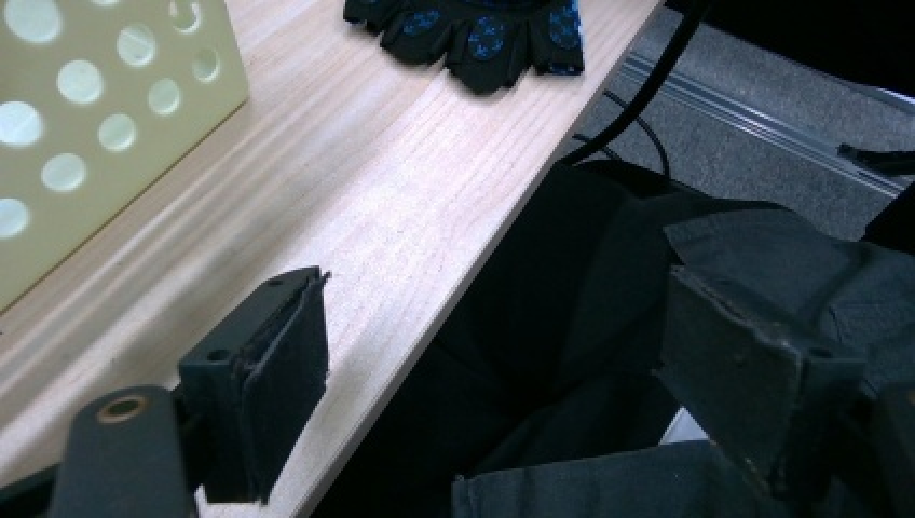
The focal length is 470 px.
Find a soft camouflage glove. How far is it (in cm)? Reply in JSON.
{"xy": [497, 37], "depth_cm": 16.7}
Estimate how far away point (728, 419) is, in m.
0.07
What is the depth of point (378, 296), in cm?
12.6
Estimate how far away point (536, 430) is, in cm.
20.3
